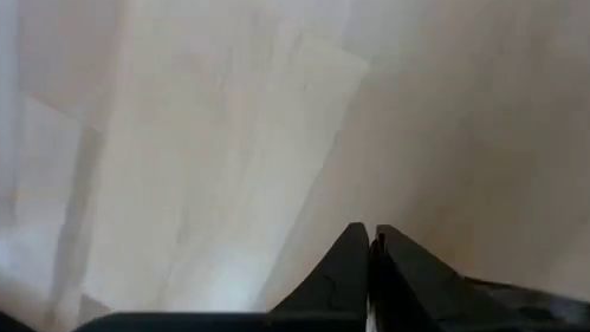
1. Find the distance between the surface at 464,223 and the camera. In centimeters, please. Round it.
It's roughly 14 cm from the lens.
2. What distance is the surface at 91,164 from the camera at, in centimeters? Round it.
I'd estimate 19 cm.
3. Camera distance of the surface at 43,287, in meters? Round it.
0.24 m, roughly.
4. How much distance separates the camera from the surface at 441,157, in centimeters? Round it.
It's about 13 cm away.
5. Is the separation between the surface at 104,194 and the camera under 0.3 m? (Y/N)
Y
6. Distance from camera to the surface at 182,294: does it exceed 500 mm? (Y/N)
N
